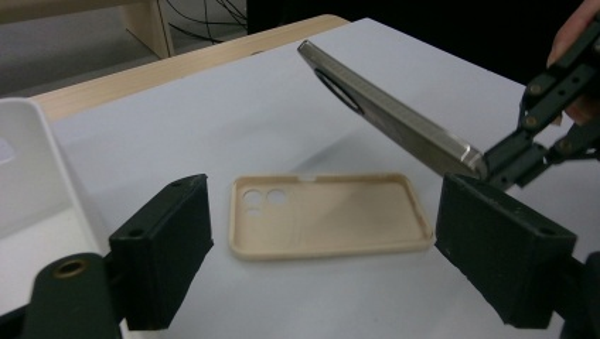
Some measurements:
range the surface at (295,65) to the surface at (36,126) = 32.4 cm
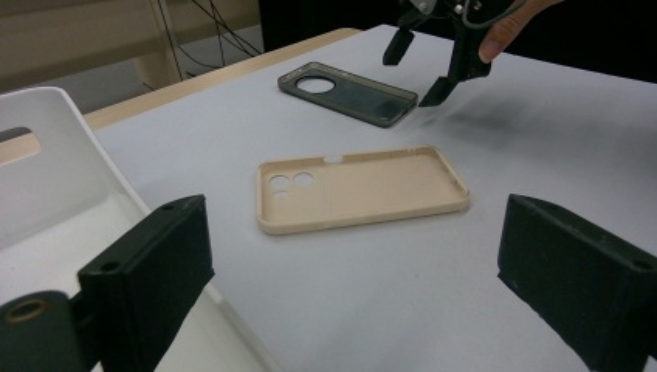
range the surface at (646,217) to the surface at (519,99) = 19.7 cm
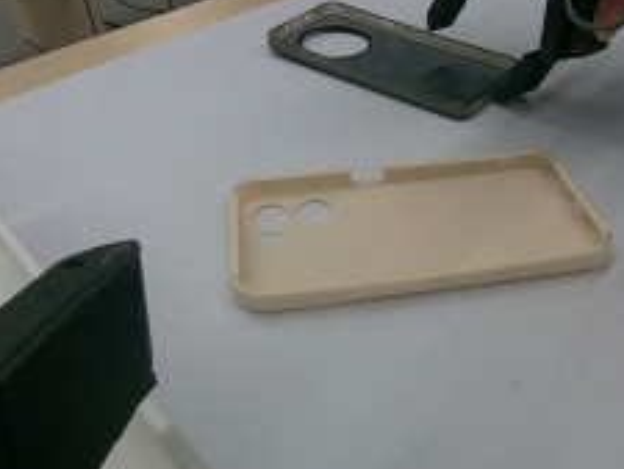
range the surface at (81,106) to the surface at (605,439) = 34.7 cm
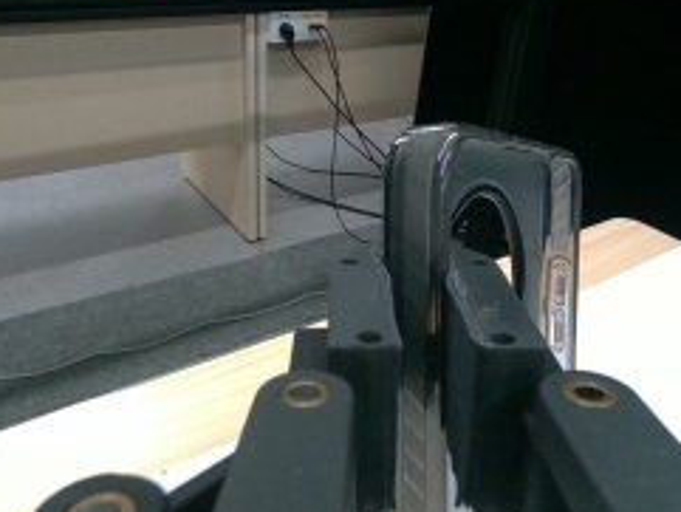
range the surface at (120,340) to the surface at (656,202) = 126.7 cm
